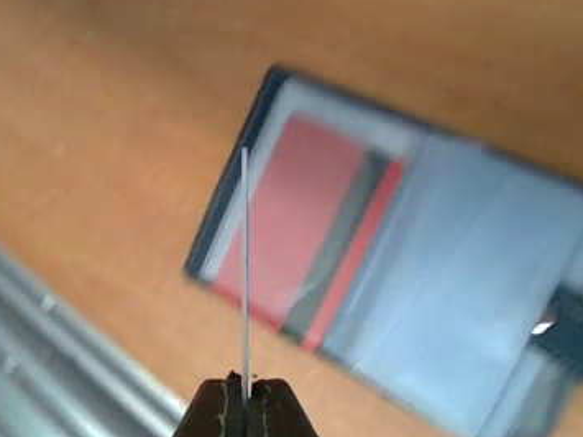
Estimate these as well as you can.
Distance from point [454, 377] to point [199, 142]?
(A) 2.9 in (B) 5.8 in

B

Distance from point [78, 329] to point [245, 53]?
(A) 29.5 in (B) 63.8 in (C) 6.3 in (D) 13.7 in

C

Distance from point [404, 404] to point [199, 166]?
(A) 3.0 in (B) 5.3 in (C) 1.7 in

B

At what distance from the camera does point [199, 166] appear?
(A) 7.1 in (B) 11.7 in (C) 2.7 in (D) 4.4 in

B

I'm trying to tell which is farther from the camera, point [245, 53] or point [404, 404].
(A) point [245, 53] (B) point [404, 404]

A

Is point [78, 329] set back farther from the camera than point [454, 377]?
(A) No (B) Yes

B

